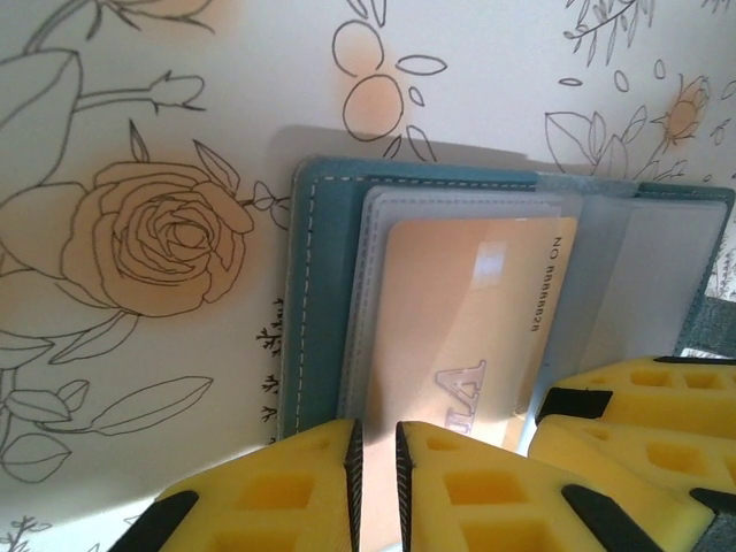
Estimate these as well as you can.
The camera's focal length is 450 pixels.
depth at point x=269, y=335 (cm): 8.7
the card holder @ x=313, y=289 depth estimate (cm): 8.1
real distance point x=520, y=133 to the card holder @ x=313, y=289 (cm): 5.9
farthest of point x=36, y=235 and point x=533, y=54: point x=533, y=54
line length point x=717, y=530 to point x=503, y=96 (cm): 9.0
